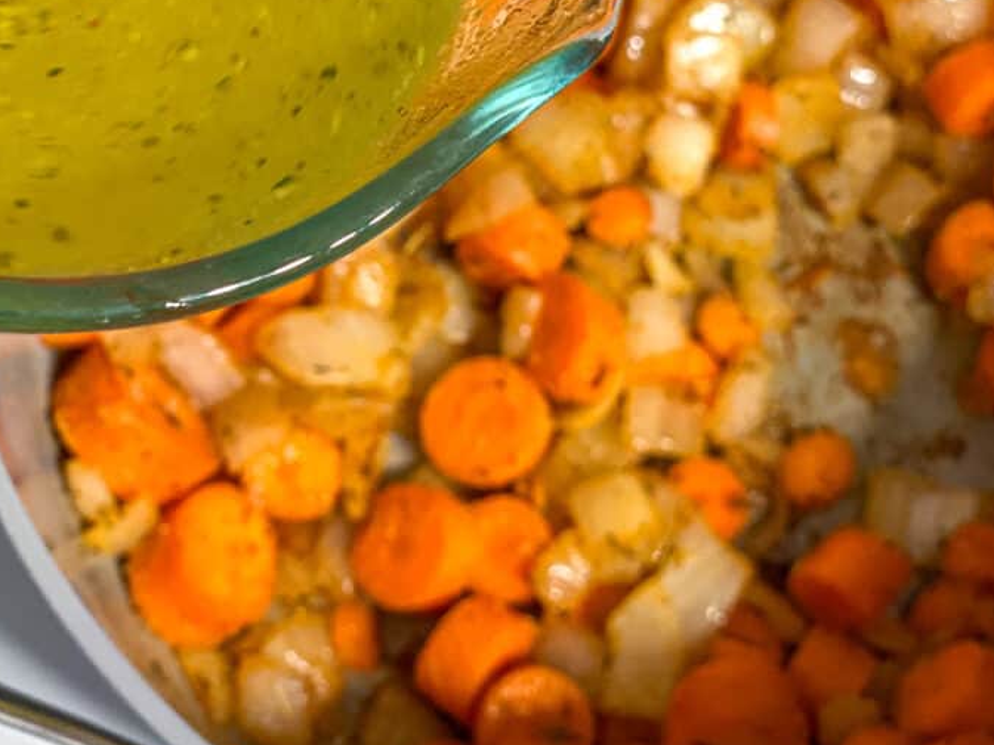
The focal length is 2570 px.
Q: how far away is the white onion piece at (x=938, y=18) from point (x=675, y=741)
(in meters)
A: 0.146
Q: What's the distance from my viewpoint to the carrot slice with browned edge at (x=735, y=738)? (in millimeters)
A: 426
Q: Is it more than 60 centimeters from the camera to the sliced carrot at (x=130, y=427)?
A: no
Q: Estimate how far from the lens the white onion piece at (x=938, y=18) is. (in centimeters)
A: 48.0
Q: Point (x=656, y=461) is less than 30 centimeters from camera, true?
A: no
